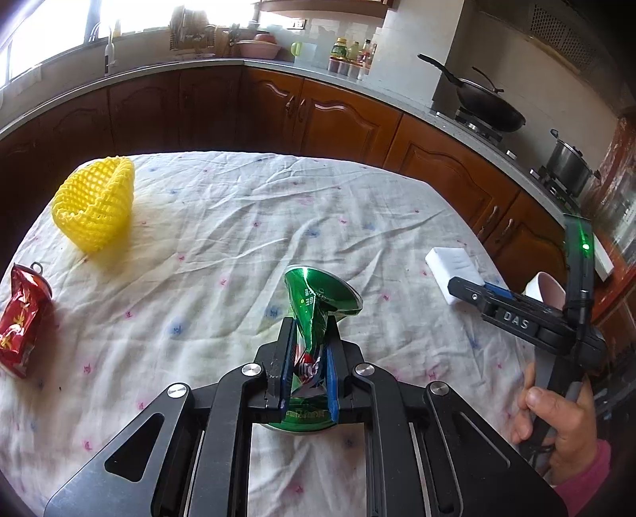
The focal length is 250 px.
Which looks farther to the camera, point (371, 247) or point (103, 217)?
point (371, 247)

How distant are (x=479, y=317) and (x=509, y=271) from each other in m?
0.66

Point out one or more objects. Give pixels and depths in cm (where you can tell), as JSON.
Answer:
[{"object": "crushed red drink can", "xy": [22, 318]}, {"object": "yellow foam fruit net", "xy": [95, 207]}, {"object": "crumpled green aluminium drink can", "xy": [318, 302], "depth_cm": 9.8}]

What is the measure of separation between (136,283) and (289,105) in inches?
41.03

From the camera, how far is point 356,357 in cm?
8.7

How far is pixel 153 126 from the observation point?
2.835ft

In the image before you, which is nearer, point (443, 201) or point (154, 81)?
point (443, 201)

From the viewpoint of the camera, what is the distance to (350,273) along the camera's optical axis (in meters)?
0.22

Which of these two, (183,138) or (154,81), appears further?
(183,138)

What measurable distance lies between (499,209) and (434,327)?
655 mm

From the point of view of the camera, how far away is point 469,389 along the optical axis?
0.518ft

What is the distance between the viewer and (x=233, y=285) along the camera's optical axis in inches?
7.42

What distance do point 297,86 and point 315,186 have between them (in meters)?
0.84

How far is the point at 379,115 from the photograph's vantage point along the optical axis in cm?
71.0

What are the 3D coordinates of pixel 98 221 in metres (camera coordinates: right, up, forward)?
(-0.177, 0.034, 0.152)

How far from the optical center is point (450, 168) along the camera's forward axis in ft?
2.10

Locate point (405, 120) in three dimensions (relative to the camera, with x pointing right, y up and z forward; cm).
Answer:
(32.5, 46.1, 66.0)

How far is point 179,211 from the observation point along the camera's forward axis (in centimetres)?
23.1
